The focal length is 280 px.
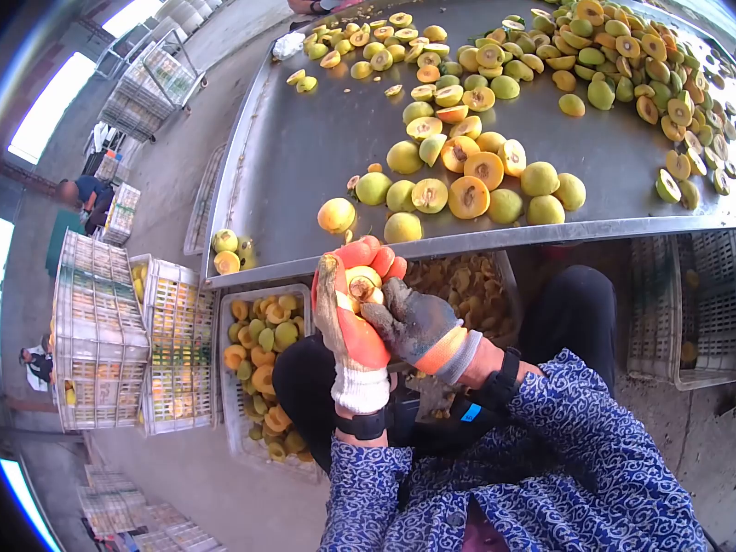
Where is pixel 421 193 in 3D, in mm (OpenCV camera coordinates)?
(85, -136, 446)

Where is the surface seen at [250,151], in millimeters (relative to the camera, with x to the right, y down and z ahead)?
(-342, -356, 711)

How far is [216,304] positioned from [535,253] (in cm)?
96.8

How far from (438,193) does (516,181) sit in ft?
0.457

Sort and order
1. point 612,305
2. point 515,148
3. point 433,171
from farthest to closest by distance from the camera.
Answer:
point 433,171, point 515,148, point 612,305

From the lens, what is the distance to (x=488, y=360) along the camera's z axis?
0.921 ft

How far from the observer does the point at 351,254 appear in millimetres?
311

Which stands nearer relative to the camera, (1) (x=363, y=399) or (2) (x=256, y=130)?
(1) (x=363, y=399)

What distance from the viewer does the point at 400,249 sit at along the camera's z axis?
415 mm

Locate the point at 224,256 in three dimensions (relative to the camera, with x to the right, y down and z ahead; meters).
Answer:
(-0.325, -0.045, 0.583)

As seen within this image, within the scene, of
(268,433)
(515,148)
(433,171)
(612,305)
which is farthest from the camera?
(268,433)

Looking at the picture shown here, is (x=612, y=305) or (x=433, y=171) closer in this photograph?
(x=612, y=305)

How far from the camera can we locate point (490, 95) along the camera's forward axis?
44.0 centimetres

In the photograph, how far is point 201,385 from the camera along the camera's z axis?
738mm

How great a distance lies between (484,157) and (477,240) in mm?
151

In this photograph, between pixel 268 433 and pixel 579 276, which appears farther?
pixel 268 433

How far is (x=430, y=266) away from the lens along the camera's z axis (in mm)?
710

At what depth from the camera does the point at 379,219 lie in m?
0.504

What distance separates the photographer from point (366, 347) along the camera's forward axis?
0.295m

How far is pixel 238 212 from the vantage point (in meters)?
0.663

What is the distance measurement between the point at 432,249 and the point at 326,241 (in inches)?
9.16

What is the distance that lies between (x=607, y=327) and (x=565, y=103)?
0.443 metres

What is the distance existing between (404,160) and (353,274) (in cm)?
27.0
